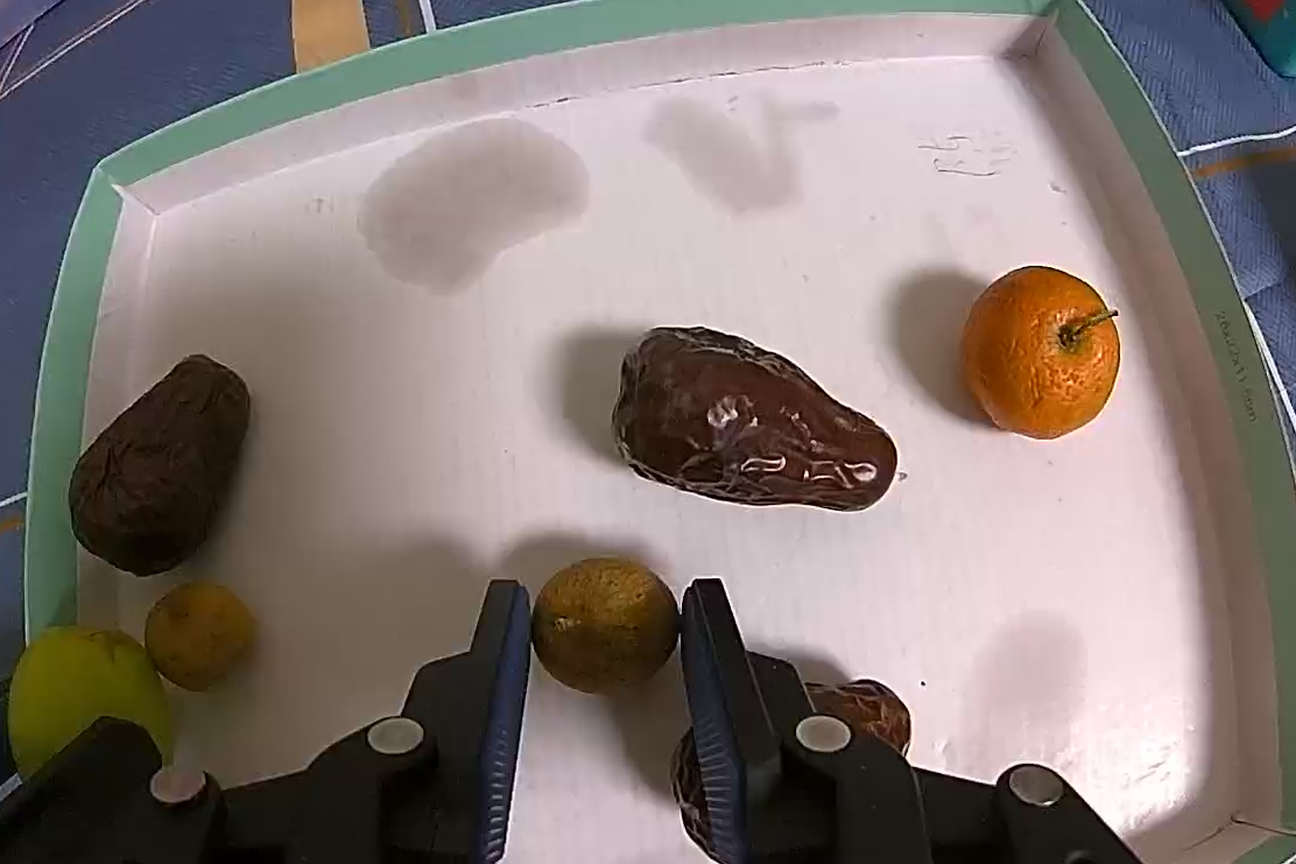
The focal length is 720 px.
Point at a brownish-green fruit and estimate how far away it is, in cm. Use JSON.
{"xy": [603, 624], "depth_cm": 11.7}
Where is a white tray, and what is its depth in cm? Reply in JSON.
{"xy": [428, 271], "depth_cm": 17.0}
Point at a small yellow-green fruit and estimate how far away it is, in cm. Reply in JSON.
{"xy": [202, 629], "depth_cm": 13.4}
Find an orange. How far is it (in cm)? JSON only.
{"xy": [1037, 335], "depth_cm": 11.8}
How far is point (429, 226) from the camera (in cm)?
17.4
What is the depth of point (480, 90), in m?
0.175
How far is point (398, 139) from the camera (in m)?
0.184
